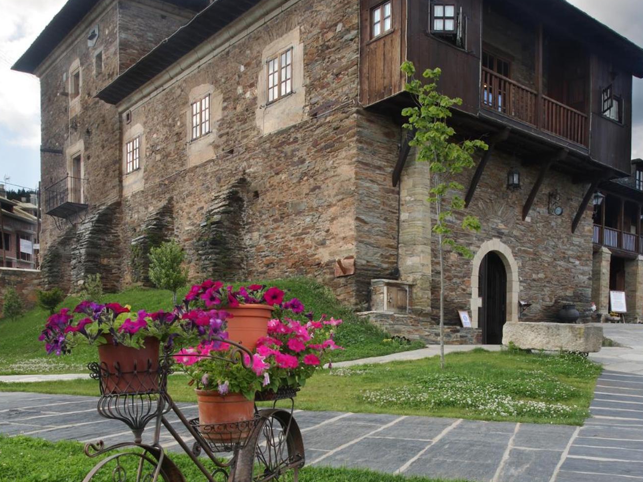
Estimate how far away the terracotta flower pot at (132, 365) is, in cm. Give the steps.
Edge pixels: (99, 365), (159, 365)
Actual size: about 21.9 cm
Size in the image = 159 - 99 = 60 px
Focal length: about 610 px
Depth = focal length * actual size / size in the image = 610 * 21.9 / 60 = 222.7 cm
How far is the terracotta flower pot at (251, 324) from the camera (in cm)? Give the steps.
Edge pixels: (249, 303), (249, 350)
Actual size: about 21.8 cm
Size in the image = 350 - 303 = 47 px
Depth = focal length * actual size / size in the image = 610 * 21.8 / 47 = 282.9 cm
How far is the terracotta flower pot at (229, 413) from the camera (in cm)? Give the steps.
Edge pixels: (198, 415), (254, 415)
Actual size: about 25.1 cm
Size in the image = 254 - 198 = 56 px
Depth = focal length * actual size / size in the image = 610 * 25.1 / 56 = 273.4 cm
